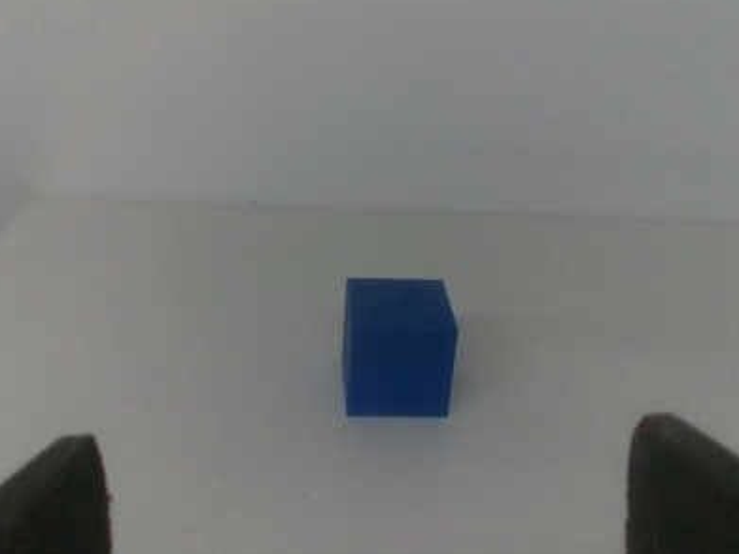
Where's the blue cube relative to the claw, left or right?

Right

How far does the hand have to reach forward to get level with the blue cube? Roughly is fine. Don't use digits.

Ten inches

